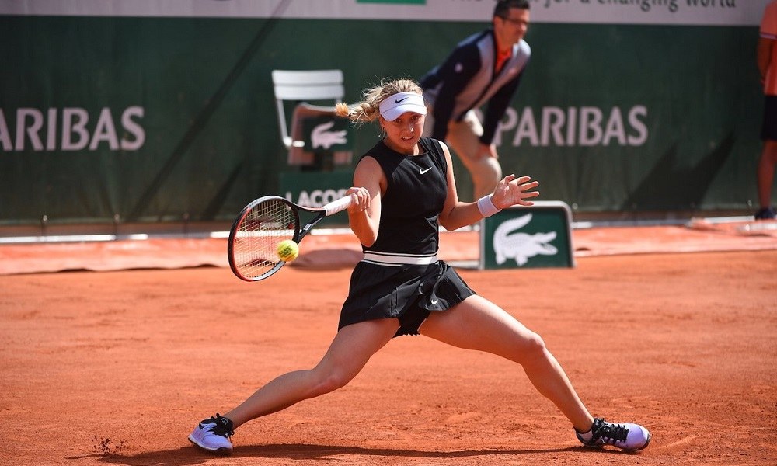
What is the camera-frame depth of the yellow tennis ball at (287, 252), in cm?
767.2
